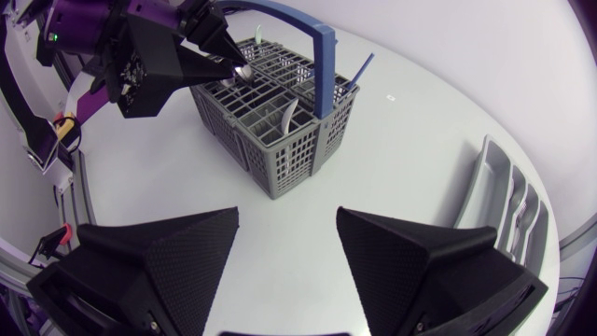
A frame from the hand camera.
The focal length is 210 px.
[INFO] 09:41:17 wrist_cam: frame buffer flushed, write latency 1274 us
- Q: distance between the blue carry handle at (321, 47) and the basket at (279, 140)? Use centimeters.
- 9.3cm
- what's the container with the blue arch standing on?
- a white tabletop
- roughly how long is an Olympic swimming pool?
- An Olympic swimming pool is 50 metres long.
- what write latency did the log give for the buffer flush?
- The log gives a write latency of 1274 us.
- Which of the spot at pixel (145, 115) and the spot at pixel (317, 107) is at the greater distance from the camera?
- the spot at pixel (317, 107)
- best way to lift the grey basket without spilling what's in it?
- Grip it by the blue handle and lift straight up, keeping it level.
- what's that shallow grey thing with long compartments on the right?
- a cutlery tray
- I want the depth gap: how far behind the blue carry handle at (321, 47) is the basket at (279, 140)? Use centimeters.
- 4.7cm
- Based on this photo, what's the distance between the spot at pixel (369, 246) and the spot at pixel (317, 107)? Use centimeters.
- 15.3cm
